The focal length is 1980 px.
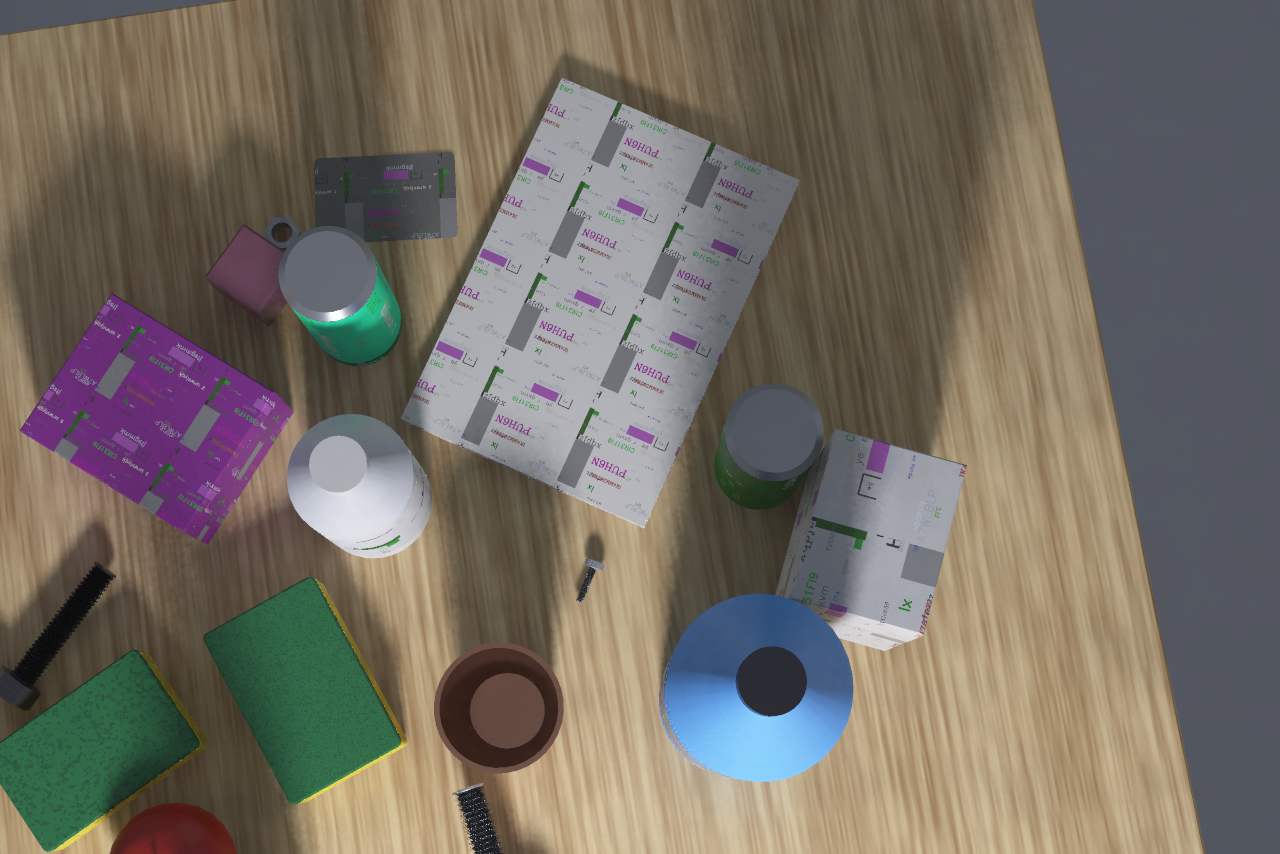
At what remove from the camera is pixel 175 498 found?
1113 mm

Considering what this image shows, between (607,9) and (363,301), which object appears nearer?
(363,301)

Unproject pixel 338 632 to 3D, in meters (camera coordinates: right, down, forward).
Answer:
(-0.172, 0.117, 1.130)

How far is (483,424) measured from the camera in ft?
3.865

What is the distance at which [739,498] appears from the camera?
1.151 m

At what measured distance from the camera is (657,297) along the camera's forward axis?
46.91 inches

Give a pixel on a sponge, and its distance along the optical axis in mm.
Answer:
(97, 750), 1126 mm

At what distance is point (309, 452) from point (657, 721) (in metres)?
0.265

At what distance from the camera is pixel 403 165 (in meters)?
1.213

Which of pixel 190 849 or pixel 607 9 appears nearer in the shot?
pixel 190 849

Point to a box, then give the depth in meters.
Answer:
(158, 419), 1.120 meters

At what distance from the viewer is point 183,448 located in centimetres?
111.7

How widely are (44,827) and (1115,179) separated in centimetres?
132.6

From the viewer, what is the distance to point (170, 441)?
1118 mm

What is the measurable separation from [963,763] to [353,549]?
375 millimetres

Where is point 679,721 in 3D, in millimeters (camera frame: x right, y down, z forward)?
(18, 138, 926)

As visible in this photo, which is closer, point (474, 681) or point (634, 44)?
point (474, 681)

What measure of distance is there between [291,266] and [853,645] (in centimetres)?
39.3

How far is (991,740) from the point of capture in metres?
1.160
